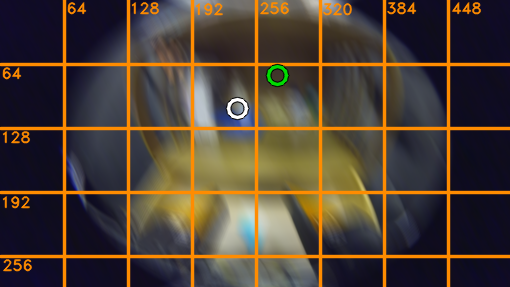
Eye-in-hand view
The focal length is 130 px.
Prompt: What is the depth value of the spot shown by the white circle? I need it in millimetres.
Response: ~479 millimeters

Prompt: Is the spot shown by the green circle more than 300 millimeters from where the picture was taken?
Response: yes

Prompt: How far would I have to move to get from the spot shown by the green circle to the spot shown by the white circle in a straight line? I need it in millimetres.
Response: ~223 millimeters

